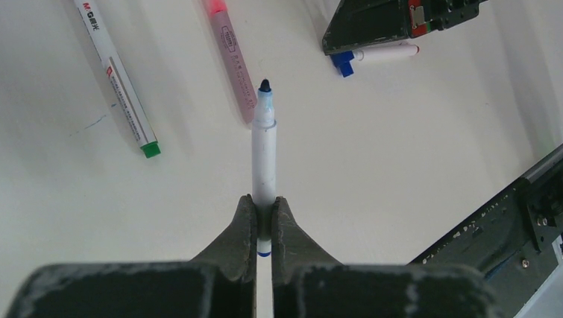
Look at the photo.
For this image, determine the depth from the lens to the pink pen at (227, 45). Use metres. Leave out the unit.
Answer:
0.212
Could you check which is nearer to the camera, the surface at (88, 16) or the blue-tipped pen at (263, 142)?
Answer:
blue-tipped pen at (263, 142)
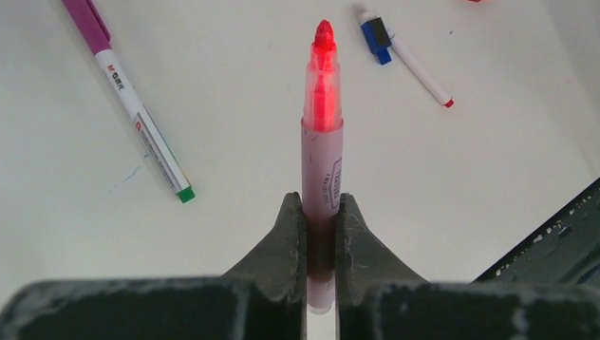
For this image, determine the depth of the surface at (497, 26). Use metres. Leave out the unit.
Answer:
0.340
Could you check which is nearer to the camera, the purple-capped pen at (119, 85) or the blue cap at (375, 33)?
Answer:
purple-capped pen
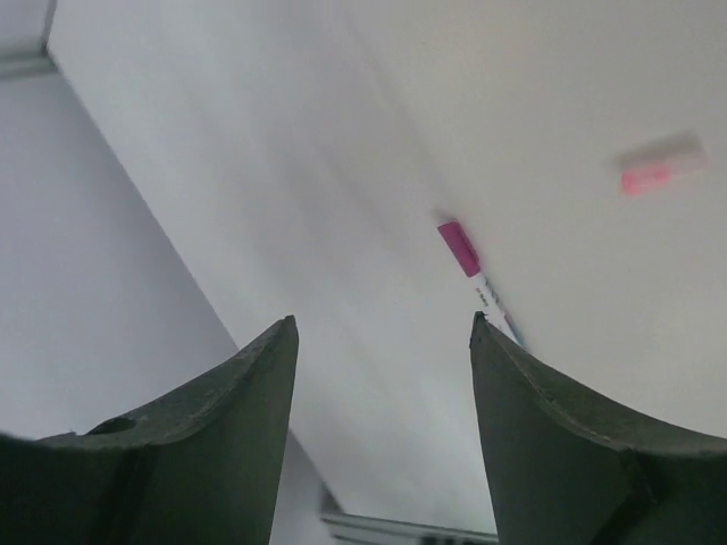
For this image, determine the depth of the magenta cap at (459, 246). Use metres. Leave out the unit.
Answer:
0.341
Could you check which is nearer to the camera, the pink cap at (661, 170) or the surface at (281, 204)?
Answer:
pink cap at (661, 170)
